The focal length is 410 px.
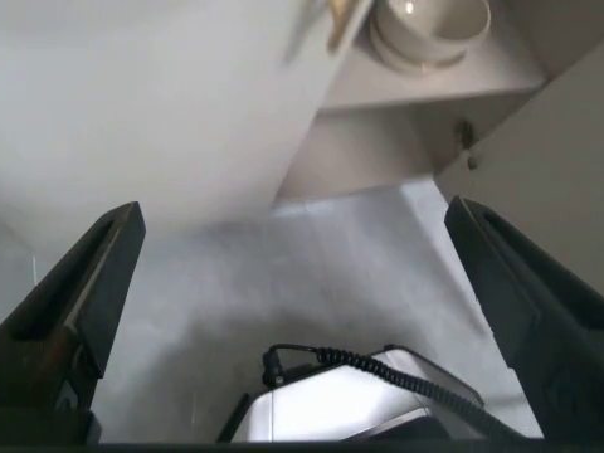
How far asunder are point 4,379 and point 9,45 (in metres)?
0.273

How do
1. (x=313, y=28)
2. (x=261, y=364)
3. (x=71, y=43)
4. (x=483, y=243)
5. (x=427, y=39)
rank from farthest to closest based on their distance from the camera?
(x=261, y=364) → (x=427, y=39) → (x=313, y=28) → (x=71, y=43) → (x=483, y=243)

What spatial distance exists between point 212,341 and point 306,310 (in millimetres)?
196

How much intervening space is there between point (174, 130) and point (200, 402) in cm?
51.6

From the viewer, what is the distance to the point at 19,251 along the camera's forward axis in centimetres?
57.9

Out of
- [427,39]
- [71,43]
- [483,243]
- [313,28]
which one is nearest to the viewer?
[483,243]

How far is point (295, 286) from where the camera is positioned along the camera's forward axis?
2.744 ft

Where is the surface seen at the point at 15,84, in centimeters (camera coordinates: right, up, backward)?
(-21.1, 10.5, -28.6)

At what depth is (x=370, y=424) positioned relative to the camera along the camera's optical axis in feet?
1.786

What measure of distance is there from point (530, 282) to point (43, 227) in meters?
0.585

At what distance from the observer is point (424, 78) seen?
22.46 inches

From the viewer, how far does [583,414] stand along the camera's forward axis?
0.258 ft

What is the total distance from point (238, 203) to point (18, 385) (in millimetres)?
606

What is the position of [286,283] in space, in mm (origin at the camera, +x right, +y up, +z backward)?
(-34, -115, -833)

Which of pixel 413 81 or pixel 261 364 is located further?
pixel 261 364

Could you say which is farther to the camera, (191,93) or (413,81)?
(413,81)

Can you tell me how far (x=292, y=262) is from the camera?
0.852m

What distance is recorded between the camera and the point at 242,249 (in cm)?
82.6

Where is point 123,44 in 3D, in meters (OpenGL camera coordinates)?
(-0.128, 0.130, -0.286)

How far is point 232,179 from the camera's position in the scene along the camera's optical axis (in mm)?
568

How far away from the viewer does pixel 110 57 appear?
291 mm

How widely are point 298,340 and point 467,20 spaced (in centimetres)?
59.2

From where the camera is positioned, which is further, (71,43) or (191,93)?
(191,93)
